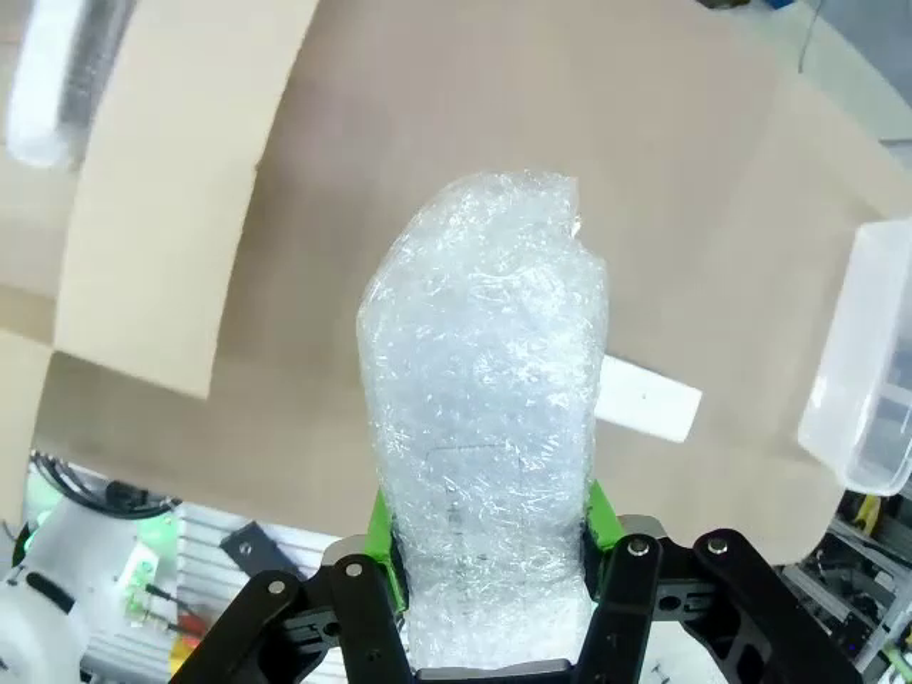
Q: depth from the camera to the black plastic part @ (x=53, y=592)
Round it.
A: 36 centimetres
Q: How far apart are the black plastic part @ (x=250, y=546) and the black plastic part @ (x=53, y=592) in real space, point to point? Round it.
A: 26 centimetres
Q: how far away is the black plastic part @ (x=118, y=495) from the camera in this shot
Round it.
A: 51 centimetres
